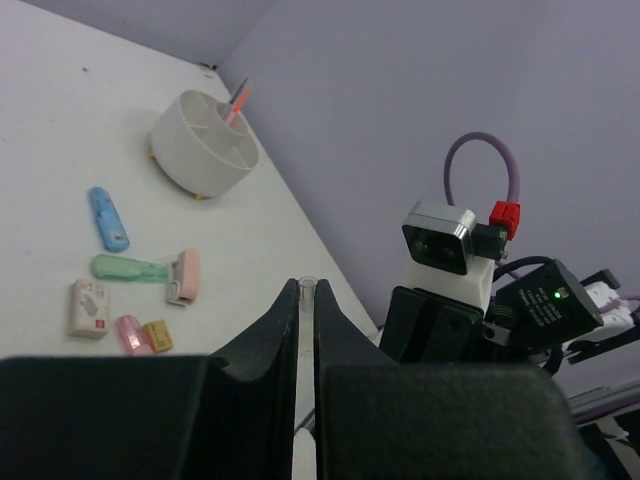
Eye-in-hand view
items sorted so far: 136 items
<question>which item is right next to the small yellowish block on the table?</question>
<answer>the pink object on its left</answer>
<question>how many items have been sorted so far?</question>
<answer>136 items have been sorted so far.</answer>
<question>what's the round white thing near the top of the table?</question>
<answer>a white pen holder</answer>
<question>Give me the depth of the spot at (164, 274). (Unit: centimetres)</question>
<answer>47 cm</answer>
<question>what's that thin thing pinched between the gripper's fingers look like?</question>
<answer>a thin whitish or clear rod</answer>
